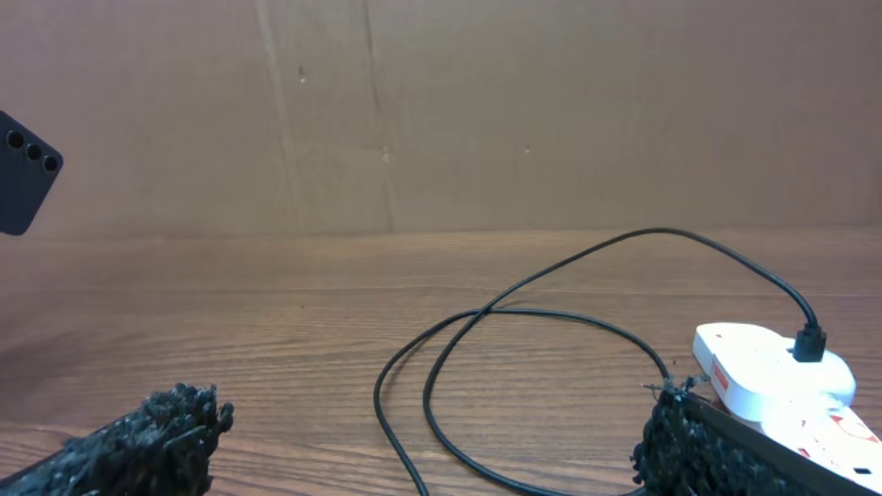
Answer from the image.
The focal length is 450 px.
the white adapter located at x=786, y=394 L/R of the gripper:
Right
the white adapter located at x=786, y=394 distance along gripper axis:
133 millimetres
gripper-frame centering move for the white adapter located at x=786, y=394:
208 millimetres to the right, 119 millimetres down
